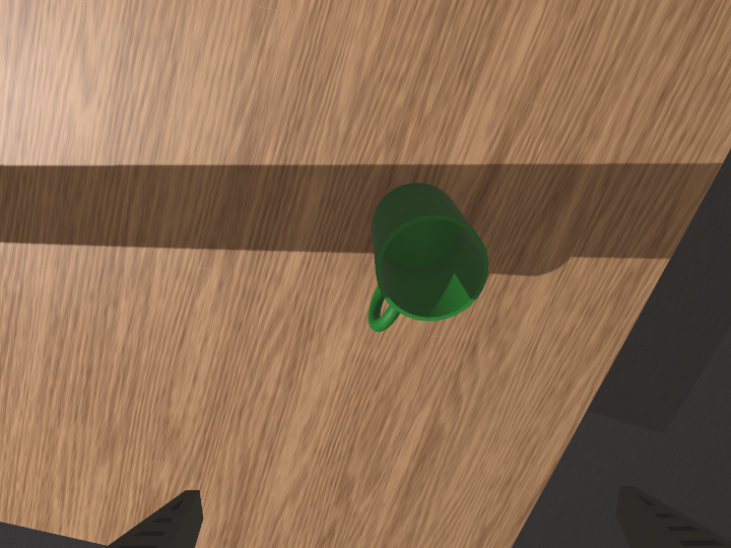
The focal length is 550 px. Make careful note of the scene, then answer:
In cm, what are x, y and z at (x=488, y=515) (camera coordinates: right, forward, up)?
(13.1, 58.1, -25.5)

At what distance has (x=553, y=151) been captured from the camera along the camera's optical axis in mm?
449

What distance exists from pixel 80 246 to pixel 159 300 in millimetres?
80

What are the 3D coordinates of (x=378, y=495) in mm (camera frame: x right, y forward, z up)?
(13, 570, -230)

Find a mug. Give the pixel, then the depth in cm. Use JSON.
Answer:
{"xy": [423, 257], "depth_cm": 47.5}

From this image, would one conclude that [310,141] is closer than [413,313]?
No

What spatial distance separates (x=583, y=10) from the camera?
1.354ft

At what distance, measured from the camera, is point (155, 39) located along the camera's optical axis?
41.5 centimetres

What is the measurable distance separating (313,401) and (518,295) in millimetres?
217

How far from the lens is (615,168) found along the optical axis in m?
0.455

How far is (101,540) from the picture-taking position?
23.02 inches

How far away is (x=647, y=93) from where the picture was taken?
1.425ft

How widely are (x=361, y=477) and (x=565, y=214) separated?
1.068ft

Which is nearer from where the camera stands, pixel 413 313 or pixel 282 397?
pixel 413 313

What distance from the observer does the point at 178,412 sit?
20.89 inches

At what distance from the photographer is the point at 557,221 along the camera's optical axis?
1.542 ft

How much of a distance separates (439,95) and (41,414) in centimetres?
47.2

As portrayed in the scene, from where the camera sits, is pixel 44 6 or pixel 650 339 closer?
pixel 44 6
